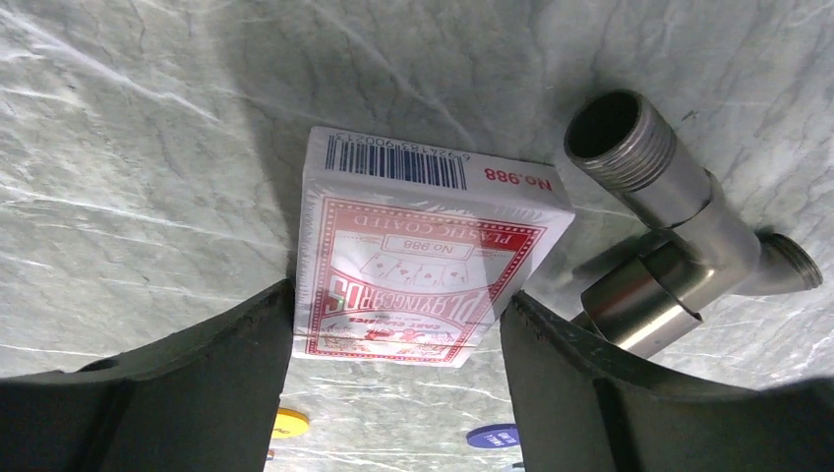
To be in line with the yellow button near (290, 422), the fingertips should slide 6.9 centimetres left.
